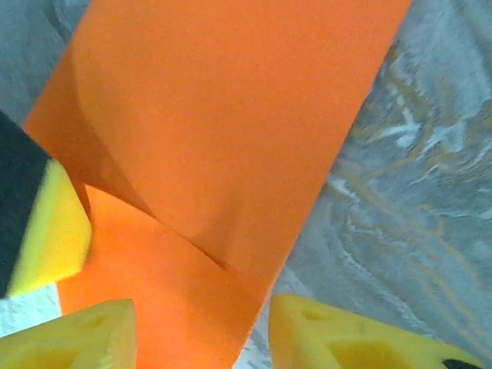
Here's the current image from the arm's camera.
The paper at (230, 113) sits 62 millimetres from the gripper's fingertips.
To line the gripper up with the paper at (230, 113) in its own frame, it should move 9 millimetres right and 28 millimetres up.
